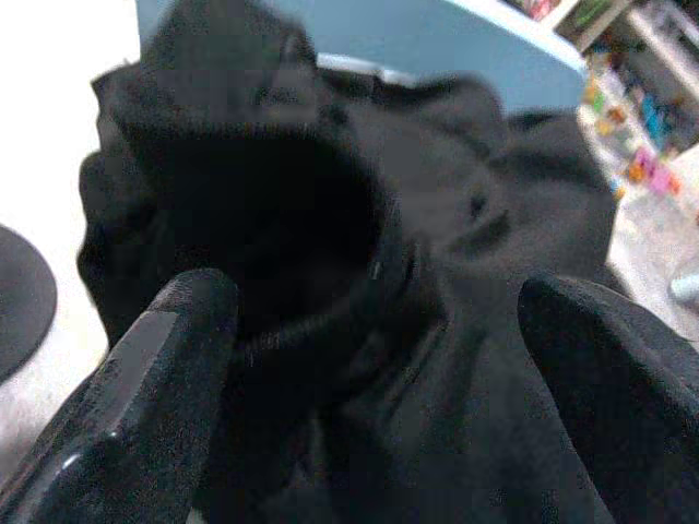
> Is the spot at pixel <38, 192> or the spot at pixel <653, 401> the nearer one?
spot at pixel <653, 401>
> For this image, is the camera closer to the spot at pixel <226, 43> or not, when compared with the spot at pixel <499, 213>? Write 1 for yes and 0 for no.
1
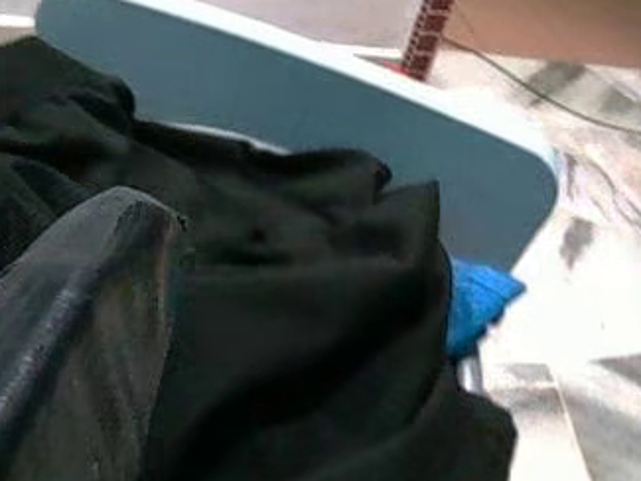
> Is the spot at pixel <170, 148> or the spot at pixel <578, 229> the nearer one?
spot at pixel <170, 148>
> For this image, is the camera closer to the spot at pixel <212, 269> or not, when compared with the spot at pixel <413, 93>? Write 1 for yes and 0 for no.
1
